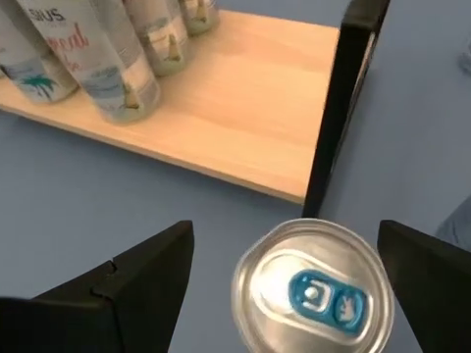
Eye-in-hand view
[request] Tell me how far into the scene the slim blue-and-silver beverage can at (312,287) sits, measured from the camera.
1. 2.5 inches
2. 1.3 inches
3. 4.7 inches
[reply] 3
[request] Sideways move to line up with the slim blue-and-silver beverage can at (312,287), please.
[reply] Right: 0.4 inches
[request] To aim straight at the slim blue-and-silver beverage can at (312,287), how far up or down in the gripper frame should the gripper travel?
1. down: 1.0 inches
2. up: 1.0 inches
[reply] 1
